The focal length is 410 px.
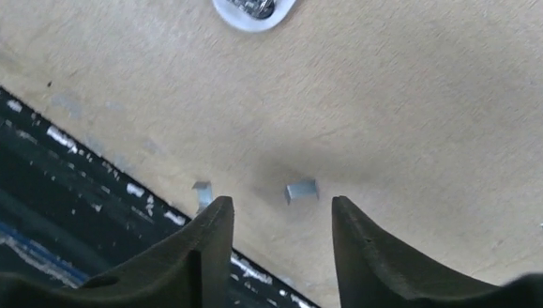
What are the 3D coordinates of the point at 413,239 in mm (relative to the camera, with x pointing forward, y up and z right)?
(168, -36, 60)

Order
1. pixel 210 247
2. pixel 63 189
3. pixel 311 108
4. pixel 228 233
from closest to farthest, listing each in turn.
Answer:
1. pixel 210 247
2. pixel 228 233
3. pixel 311 108
4. pixel 63 189

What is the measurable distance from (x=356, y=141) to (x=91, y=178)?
0.11 metres

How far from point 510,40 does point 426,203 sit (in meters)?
0.07

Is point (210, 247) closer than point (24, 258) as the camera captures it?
Yes

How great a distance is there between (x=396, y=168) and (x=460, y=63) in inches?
1.75

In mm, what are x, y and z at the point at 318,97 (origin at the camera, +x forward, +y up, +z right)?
(149, 21, 17)

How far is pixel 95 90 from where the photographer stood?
6.34 inches

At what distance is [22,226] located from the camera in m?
0.19

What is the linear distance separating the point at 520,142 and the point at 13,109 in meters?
0.20

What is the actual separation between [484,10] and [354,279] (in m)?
0.10

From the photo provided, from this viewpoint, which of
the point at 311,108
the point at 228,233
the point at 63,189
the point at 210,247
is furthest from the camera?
the point at 63,189

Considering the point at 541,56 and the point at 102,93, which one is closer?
the point at 541,56

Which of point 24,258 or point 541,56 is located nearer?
point 541,56

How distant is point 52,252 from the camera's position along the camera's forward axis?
0.630ft

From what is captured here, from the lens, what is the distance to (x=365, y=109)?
14.8 centimetres

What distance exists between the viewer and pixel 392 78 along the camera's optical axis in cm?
14.2

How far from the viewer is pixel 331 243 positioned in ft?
0.57

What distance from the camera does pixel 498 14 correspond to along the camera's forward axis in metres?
0.13

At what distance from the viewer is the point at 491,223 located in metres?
0.16

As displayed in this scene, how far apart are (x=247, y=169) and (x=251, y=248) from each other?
0.130ft

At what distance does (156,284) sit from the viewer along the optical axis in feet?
0.23

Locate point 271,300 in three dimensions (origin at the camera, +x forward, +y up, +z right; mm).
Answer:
(190, -68, 0)
